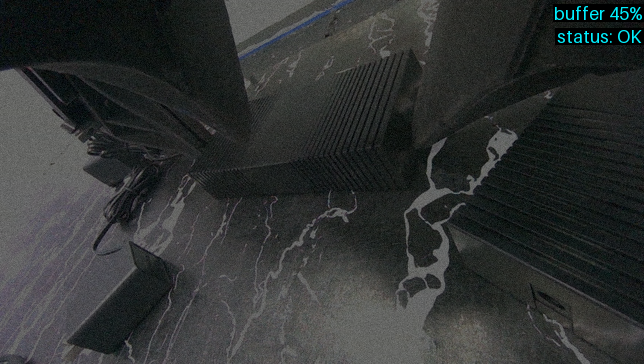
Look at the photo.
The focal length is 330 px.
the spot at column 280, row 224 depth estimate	0.173 meters
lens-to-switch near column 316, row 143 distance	0.154 meters
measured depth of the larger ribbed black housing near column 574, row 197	0.078 meters
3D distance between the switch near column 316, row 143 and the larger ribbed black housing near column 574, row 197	0.102 meters
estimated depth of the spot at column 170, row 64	0.074 meters
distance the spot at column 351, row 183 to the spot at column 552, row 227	0.088 meters
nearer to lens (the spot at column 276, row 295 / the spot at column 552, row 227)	the spot at column 552, row 227
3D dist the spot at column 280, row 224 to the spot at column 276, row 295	0.040 meters
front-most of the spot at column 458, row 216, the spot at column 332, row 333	the spot at column 458, row 216
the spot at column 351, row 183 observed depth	0.154 meters
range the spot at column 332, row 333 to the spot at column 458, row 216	0.064 meters
